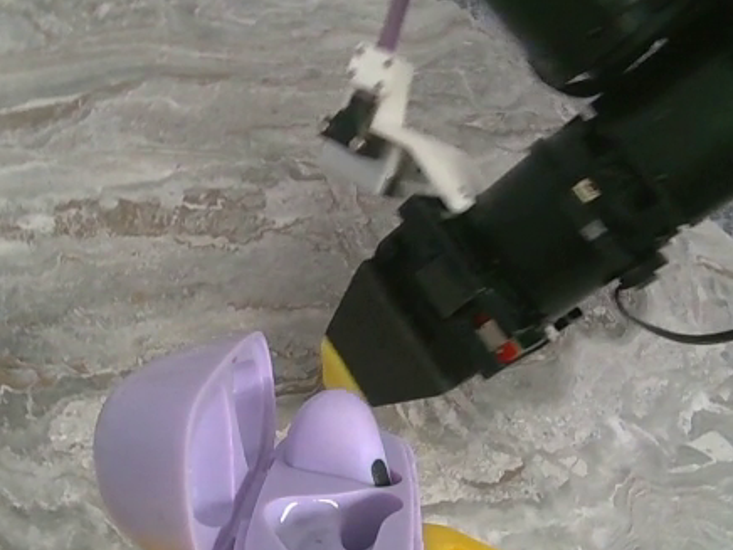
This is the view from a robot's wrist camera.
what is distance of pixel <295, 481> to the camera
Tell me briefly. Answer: Somewhere near 0.078 metres.
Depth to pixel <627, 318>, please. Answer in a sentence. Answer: The depth is 0.452 metres.
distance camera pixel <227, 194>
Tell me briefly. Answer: Roughly 0.385 metres from the viewpoint.
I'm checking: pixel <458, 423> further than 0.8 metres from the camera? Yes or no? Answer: No
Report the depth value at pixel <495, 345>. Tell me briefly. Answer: About 0.230 metres from the camera.
